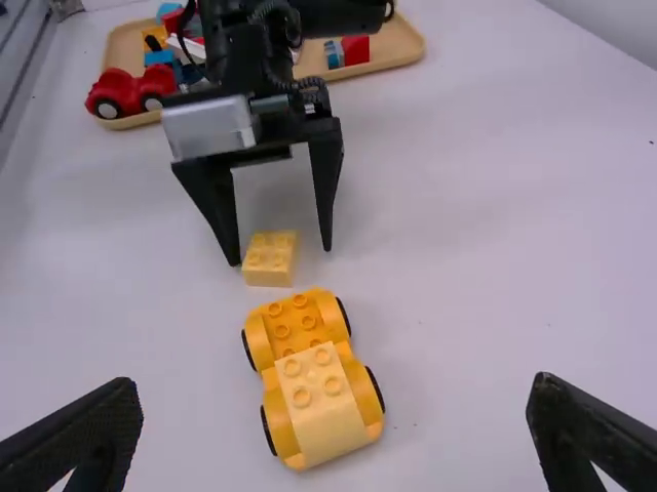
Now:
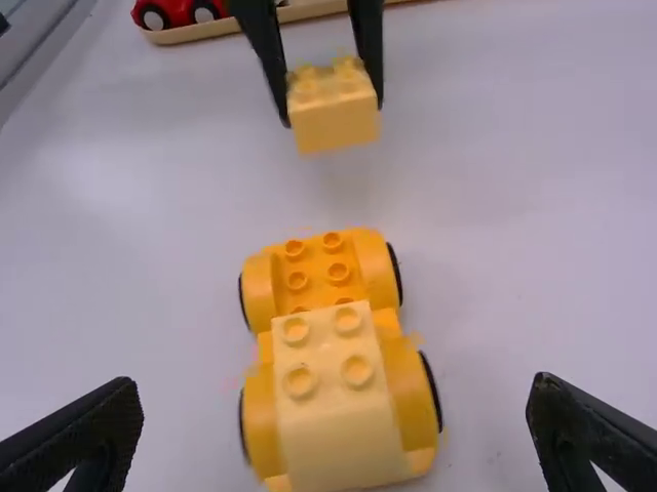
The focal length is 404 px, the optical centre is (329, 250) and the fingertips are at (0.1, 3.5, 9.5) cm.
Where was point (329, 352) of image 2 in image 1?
[314, 377]
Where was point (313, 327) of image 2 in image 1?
[302, 363]
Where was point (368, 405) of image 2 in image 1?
[342, 404]
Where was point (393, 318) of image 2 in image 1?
[347, 347]
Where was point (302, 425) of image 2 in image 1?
[306, 422]
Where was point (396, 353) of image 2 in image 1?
[352, 370]
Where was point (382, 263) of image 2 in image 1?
[335, 313]
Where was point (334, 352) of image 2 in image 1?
[317, 376]
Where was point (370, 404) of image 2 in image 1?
[343, 403]
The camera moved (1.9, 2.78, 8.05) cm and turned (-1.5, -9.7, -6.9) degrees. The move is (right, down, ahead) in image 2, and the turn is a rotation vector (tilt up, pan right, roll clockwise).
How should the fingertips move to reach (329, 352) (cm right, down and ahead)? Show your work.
Same point in image 1: (314, 377)
Lens distortion: small
With the camera's turn undone = (314, 377) rotated by (1.5, 9.7, 6.9) degrees = (368, 367)
Disparity in x = 368 − 329 = 39 px
Pixels from centre = 368 − 329 = 39 px
Depth = (focal length × move right − pixels from centre × move ahead) / disparity = (404 × 1.9 − 39 × 8.05) / 39 = (767.6 − 313.95) / 39 = 453.65 / 39 = 11.6 cm
Right of the camera = (x − centre x) × depth / focal length = (329 − 329) × 11.6 / 404 = 0.0 cm
Down from the camera = (y − centre y) × depth / focal length = (352 − 250) × 11.6 / 404 = 2.9 cm
Offset = (right, down, depth) − fingertips = (0.0, 2.9, 11.6) − (0.1, 3.5, 9.5) = (-0.1, -0.6, 2.1) cm
Between the fingers? no
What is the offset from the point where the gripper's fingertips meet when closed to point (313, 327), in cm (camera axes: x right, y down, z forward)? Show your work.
Same point in image 1: (302, 363)
Lens distortion: small
With the camera's turn undone = (302, 363) rotated by (1.5, 9.7, 6.9) degrees = (358, 352)
Disparity in x = 358 − 313 = 45 px
Pixels from centre = 358 − 329 = 29 px
Depth = (focal length × move right − pixels from centre × move ahead) / disparity = (404 × 1.9 − 29 × 8.05) / 45 = (767.6 − 233.45) / 45 = 534.15 / 45 = 11.9 cm
Right of the camera = (x − centre x) × depth / focal length = (313 − 329) × 11.9 / 404 = -0.5 cm
Down from the camera = (y − centre y) × depth / focal length = (327 − 250) × 11.9 / 404 = 2.3 cm
Offset = (right, down, depth) − fingertips = (-0.5, 2.3, 11.9) − (0.1, 3.5, 9.5) = (-0.6, -1.2, 2.4) cm
Between the fingers? no
